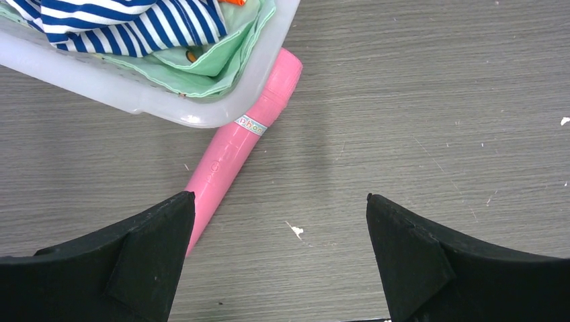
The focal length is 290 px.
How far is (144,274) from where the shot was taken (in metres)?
0.096

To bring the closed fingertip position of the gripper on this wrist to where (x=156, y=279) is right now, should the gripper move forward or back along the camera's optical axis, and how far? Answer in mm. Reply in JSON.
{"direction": "back", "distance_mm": 45}

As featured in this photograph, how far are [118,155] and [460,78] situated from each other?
1.081 feet

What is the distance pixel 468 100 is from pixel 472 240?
9.43 inches

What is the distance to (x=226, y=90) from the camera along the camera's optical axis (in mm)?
170

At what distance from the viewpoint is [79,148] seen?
26.9cm

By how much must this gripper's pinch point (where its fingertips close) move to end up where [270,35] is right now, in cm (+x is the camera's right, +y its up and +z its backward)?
(-0.6, 8.9, -1.2)

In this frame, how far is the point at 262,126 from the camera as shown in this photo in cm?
23.9

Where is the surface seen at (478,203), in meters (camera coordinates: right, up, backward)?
(0.190, -0.040, -0.283)

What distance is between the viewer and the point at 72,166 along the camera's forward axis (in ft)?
0.889

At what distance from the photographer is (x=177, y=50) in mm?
214

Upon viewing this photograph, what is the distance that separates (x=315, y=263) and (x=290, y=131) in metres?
0.132

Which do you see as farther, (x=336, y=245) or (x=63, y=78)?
(x=336, y=245)

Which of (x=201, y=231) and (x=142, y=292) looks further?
(x=201, y=231)

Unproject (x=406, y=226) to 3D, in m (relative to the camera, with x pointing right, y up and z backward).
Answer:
(0.042, -0.022, -0.099)

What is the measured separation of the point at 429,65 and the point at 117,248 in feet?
0.936

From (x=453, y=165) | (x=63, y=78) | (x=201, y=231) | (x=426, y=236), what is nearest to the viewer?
(x=426, y=236)

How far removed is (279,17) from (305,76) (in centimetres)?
10.9

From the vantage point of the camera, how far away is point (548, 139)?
0.278m

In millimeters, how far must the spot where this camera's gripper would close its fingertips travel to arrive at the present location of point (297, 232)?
143

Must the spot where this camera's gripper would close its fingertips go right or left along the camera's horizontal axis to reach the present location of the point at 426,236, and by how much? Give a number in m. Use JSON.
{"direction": "right", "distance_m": 0.045}

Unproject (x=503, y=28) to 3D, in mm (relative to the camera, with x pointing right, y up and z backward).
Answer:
(203, 125, -266)

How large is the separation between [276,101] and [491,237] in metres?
0.252

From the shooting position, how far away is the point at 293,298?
28.9 cm

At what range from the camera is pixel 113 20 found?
163 millimetres

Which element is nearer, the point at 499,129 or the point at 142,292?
the point at 142,292

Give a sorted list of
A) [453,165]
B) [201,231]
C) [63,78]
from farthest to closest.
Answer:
1. [453,165]
2. [201,231]
3. [63,78]
